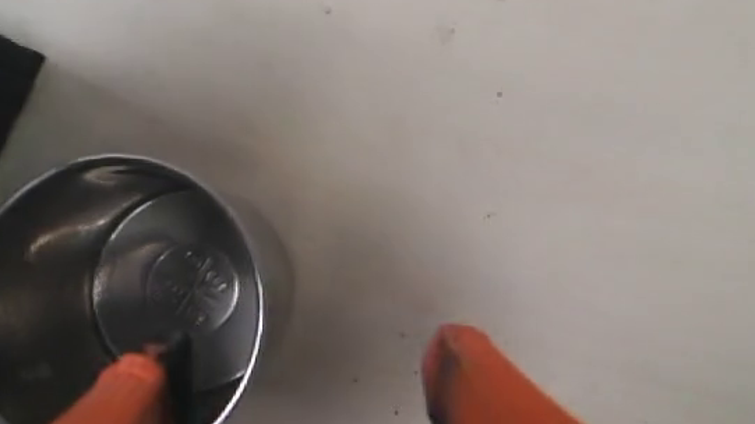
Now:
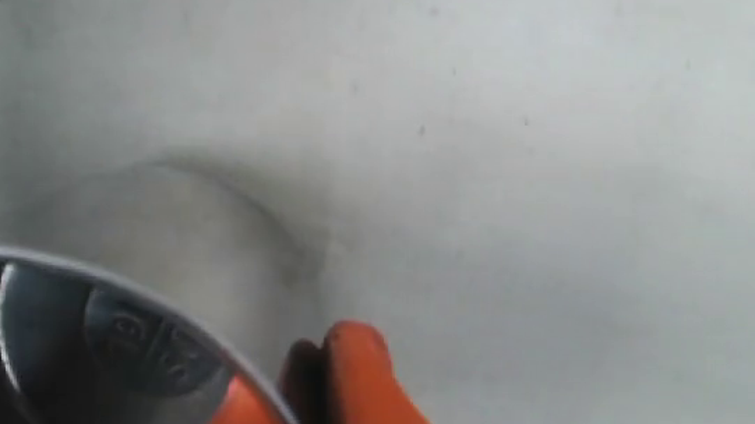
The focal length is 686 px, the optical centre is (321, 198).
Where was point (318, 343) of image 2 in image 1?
on the gripper
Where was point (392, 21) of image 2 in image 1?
[377, 337]
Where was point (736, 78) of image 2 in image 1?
[576, 385]
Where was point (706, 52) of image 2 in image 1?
[557, 368]
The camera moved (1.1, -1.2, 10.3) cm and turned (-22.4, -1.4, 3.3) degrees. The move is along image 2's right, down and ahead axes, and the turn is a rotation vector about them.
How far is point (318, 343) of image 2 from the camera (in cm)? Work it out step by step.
Match in image 1: it moves with the camera, so can't triangulate
Estimated depth: about 10.8 cm
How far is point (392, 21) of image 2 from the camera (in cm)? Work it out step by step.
Match in image 1: (377, 337)
Lens distortion: small
With the camera's turn undone = (377, 337) rotated by (22.4, 1.4, -3.3) degrees = (394, 61)
Shift in y = 61 - 21 = 40 px
Pixels from centre = 61 - 198 = -137 px
Depth = (focal length * move down - pixels from centre * move ahead) / shift = (686 * (-1.2) - (-137) * 10.3) / 40 = (-823.2 - (-1411.1)) / 40 = 587.9 / 40 = 14.7 cm
